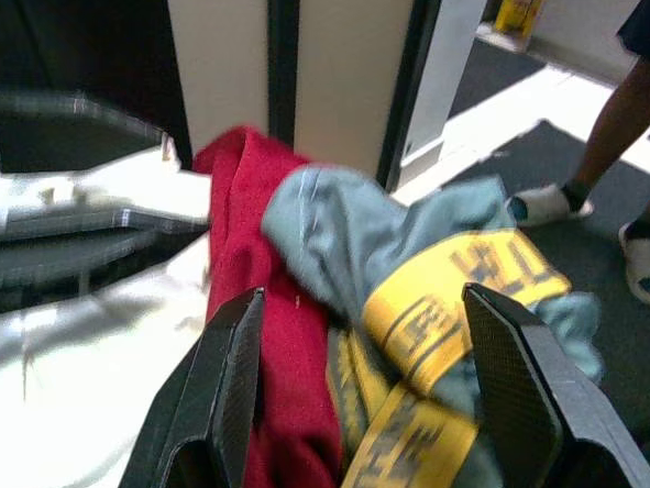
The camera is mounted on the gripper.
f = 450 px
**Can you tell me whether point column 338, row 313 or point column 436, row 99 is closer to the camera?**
point column 338, row 313

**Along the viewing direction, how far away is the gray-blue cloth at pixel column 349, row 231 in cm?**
approx. 15.1cm

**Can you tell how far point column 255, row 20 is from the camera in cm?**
approx. 73.7cm

